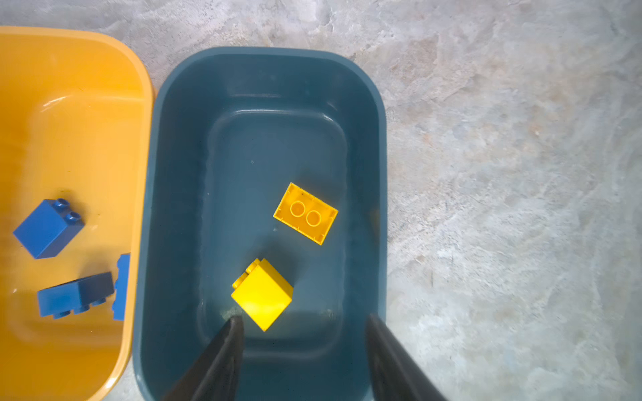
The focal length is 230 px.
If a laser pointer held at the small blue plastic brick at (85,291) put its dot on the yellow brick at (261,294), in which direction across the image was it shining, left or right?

Right.

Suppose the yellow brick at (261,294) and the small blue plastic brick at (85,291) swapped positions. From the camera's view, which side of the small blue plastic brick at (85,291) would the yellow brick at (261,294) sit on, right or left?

Left.

